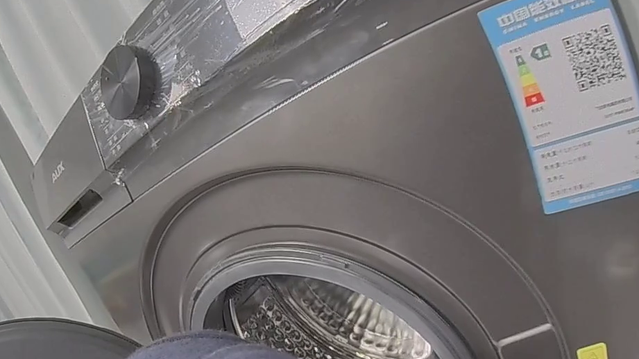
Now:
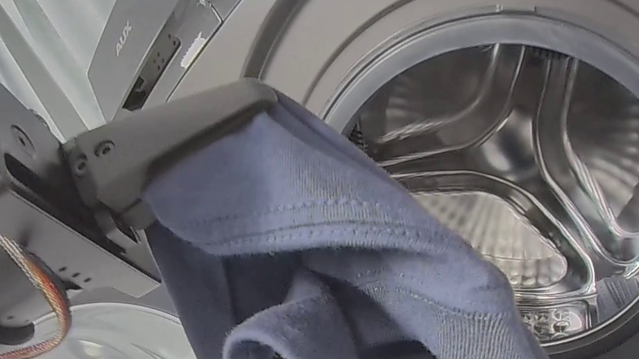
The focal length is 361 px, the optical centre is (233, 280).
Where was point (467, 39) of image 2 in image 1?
[293, 270]
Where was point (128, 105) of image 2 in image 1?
[64, 220]
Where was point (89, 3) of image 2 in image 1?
[42, 41]
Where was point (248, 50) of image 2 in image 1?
[149, 226]
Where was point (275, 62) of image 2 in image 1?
[170, 236]
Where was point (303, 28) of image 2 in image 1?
[189, 222]
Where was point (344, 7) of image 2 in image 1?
[217, 219]
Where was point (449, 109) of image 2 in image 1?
hidden
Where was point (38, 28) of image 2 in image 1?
out of view
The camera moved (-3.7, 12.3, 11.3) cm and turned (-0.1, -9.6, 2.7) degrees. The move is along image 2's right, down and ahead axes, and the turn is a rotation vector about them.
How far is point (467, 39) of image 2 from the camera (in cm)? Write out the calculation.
In image 1: (293, 270)
Lens distortion: too large to triangulate
Depth by eye ≈ 15.6 cm
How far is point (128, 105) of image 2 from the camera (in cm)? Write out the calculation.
In image 1: (64, 220)
Lens distortion: too large to triangulate
Depth by eye ≈ 35.9 cm
